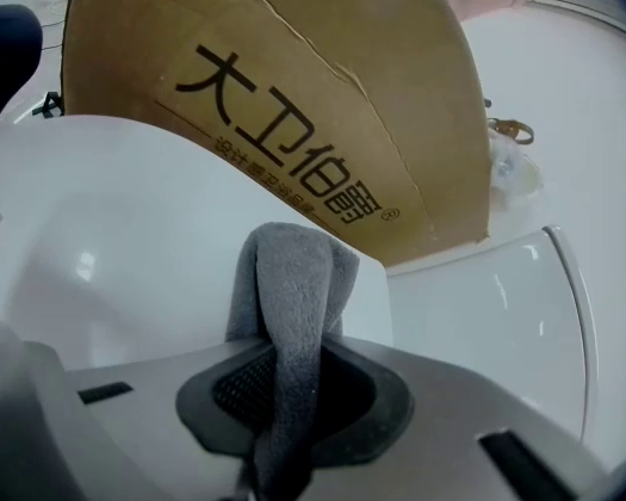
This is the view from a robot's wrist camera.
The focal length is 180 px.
the point at [160, 224] vs the box at [304, 98] nearer: point at [160, 224]
the point at [437, 288] vs the point at [179, 184] nearer: point at [179, 184]
the point at [303, 340] vs the point at [383, 158] nearer: point at [303, 340]
the point at [141, 178] vs the point at [422, 125] nearer: point at [141, 178]
spatial distance the point at [160, 224] to the box at [304, 98] (centimeters): 18.7
the point at [383, 158] → the point at [141, 178] length (centimeters): 25.9
